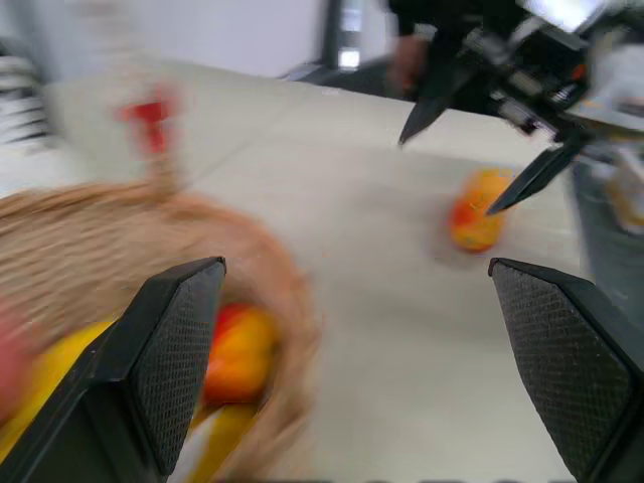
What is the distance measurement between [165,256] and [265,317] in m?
0.076

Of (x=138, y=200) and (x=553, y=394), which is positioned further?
(x=138, y=200)

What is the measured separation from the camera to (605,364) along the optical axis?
62 mm

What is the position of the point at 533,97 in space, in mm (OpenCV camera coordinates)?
(118, -82, 220)

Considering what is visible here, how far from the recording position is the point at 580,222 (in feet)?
1.325

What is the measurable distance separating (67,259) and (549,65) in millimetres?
286

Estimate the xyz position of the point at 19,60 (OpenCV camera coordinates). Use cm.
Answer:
(-27.4, -16.6, 35.6)

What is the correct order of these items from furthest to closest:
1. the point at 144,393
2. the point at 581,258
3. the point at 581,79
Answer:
1. the point at 581,258
2. the point at 581,79
3. the point at 144,393

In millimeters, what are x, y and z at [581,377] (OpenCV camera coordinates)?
(45, 23, 68)

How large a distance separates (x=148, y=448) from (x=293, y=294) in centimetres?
10.7

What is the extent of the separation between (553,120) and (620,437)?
21.2cm

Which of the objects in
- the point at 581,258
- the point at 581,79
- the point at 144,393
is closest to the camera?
the point at 144,393

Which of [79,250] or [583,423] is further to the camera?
[79,250]

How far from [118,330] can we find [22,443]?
0.019 metres

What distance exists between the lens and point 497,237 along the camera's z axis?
347mm

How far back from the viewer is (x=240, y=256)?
213 mm

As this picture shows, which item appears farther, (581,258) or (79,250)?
(581,258)

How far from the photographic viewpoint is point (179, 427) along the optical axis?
0.073 metres

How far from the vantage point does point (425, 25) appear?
235 mm

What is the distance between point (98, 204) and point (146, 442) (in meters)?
0.187

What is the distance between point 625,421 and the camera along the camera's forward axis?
0.195ft

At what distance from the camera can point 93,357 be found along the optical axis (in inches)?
2.40

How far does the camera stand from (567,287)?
0.245 feet
